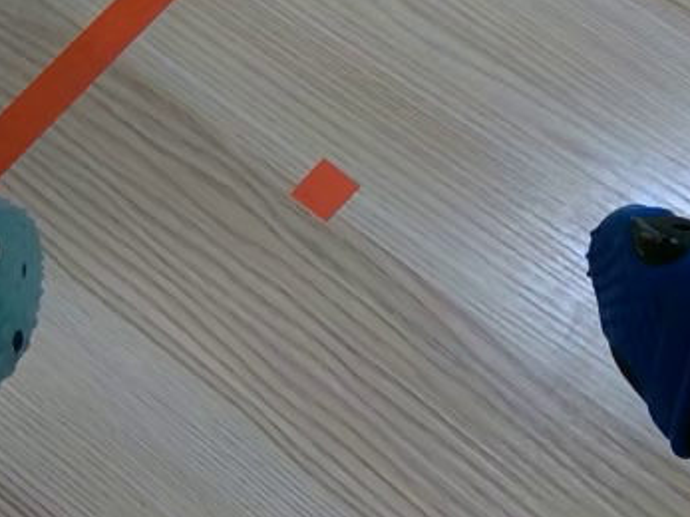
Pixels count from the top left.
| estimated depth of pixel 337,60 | 32 cm. |
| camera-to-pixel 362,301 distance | 30 cm. |
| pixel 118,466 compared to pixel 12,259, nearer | Pixel 12,259. |
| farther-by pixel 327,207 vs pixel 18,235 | 19 cm. |
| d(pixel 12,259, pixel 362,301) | 19 cm. |
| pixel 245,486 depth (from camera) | 28 cm. |
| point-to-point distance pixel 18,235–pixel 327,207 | 20 cm. |
